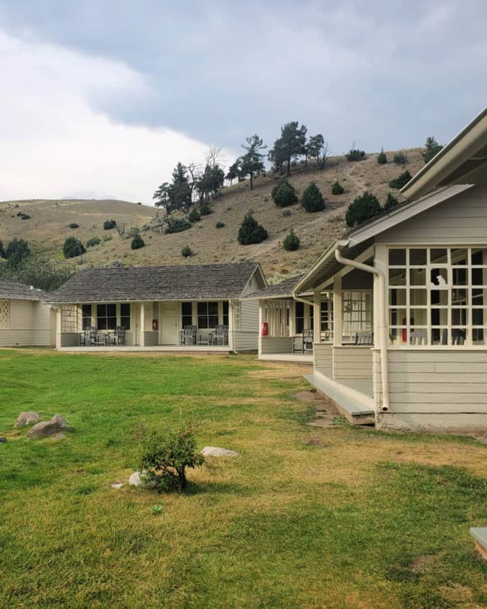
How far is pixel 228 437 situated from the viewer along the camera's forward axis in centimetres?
788

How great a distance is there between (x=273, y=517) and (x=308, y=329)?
21854 mm

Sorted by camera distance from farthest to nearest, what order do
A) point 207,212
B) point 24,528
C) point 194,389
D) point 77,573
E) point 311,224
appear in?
point 207,212 → point 311,224 → point 194,389 → point 24,528 → point 77,573

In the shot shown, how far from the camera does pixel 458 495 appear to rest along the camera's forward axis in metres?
5.20

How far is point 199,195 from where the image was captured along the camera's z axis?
3056 inches

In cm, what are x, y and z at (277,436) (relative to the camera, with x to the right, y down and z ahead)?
(48, 185, 799)

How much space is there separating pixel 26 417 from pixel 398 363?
18.6 ft

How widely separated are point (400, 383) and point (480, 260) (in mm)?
2439

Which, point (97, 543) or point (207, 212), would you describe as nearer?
point (97, 543)

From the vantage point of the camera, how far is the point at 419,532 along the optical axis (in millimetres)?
4309

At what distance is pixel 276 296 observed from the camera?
2400 centimetres

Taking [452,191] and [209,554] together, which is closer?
[209,554]

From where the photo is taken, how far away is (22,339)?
3228 cm

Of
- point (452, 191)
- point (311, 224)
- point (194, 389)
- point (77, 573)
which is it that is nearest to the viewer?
point (77, 573)

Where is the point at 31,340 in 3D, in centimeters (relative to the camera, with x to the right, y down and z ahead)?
(-1222, 209, 3300)

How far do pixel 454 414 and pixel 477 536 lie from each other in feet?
15.4

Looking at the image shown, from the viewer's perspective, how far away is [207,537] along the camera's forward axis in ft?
13.8

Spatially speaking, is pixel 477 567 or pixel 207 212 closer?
pixel 477 567

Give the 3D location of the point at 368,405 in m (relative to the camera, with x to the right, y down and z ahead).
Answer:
(1.90, 1.54, 8.73)

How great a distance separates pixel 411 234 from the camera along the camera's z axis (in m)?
8.30

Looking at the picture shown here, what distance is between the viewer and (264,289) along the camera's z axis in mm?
26656

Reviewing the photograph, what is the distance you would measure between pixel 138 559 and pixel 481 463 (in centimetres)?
429

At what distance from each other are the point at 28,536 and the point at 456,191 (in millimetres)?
6615
